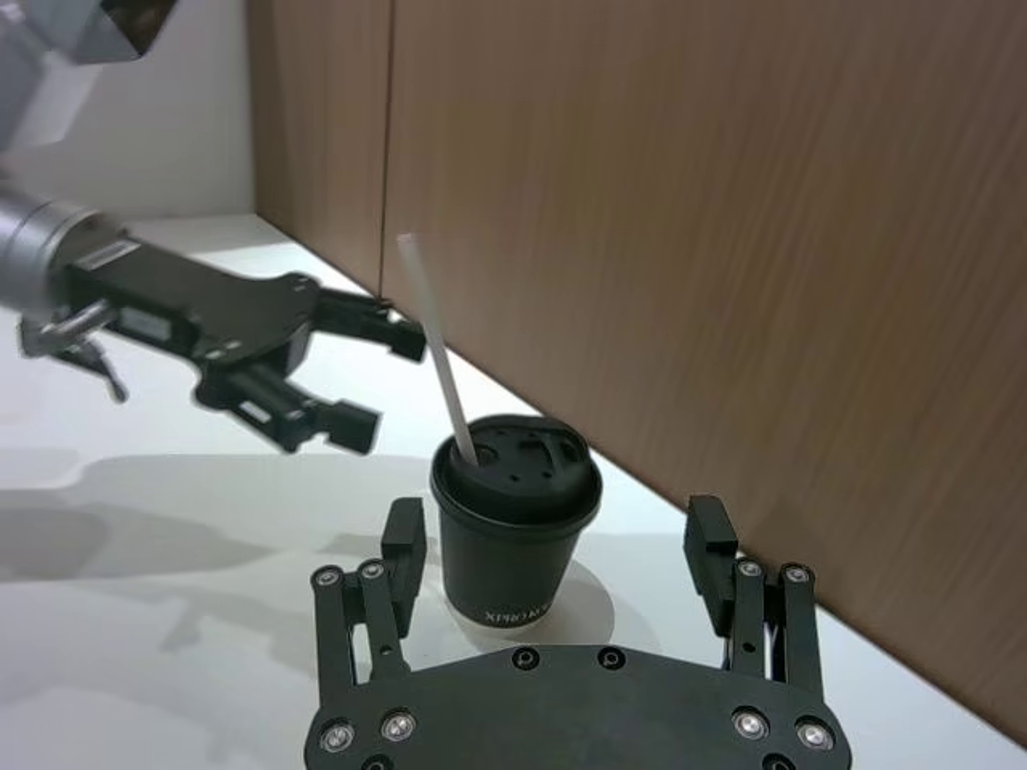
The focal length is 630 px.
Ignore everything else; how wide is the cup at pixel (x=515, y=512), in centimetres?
8.2

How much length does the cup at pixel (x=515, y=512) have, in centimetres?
11.6

